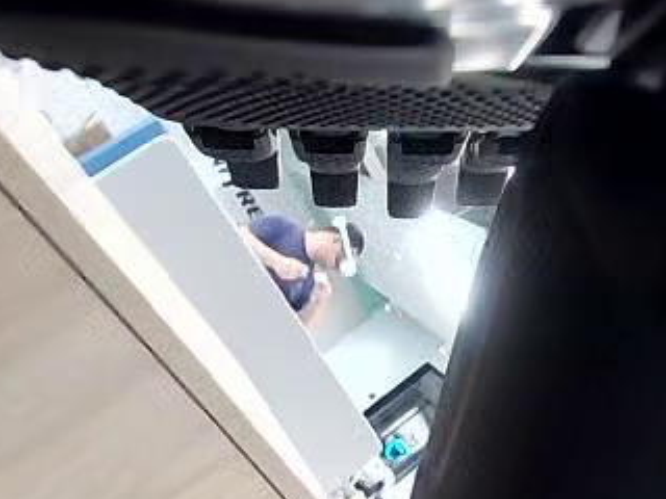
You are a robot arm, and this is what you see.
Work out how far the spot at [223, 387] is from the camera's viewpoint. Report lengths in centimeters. 41.0 centimeters
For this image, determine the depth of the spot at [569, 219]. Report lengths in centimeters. 4.5 centimeters
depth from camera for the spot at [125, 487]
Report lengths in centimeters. 40.2 centimeters
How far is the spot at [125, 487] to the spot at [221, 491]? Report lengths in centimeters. 6.7 centimeters
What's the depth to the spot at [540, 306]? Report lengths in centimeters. 4.6 centimeters
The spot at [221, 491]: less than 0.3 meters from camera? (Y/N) N
